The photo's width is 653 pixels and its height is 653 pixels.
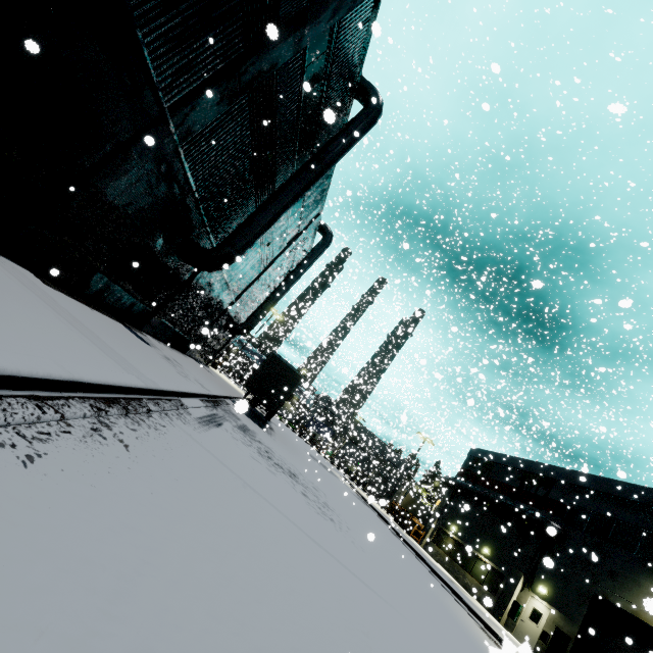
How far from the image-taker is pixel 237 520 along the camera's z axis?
15.1ft

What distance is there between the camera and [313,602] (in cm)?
412

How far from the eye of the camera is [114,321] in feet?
36.0

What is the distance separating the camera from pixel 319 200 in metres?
24.2

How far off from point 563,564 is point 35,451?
2710 cm

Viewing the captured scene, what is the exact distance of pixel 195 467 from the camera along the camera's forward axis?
17.1 ft

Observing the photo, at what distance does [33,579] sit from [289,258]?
93.2ft

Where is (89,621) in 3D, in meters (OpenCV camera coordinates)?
(-1.33, 1.65, 1.83)

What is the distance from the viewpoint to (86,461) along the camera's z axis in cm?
315

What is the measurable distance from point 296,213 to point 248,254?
13.2 ft

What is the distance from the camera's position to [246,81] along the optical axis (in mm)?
9461

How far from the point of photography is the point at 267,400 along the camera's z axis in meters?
19.9

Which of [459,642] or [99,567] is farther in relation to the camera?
[459,642]

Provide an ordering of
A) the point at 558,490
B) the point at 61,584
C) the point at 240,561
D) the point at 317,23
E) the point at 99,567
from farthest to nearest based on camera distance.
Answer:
the point at 558,490, the point at 317,23, the point at 240,561, the point at 99,567, the point at 61,584

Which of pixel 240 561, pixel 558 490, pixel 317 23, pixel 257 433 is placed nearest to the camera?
pixel 240 561

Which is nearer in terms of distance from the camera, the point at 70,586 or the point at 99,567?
the point at 70,586

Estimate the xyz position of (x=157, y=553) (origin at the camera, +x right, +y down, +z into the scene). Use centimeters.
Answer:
(-142, 191, 274)

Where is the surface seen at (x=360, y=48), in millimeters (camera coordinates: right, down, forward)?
(1462, -11889, 13961)

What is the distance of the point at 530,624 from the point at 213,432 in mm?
23028

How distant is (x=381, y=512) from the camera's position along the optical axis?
30.3 meters

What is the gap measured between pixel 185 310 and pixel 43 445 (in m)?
15.8

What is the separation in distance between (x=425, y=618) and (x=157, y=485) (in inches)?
312

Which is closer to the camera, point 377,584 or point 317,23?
point 377,584
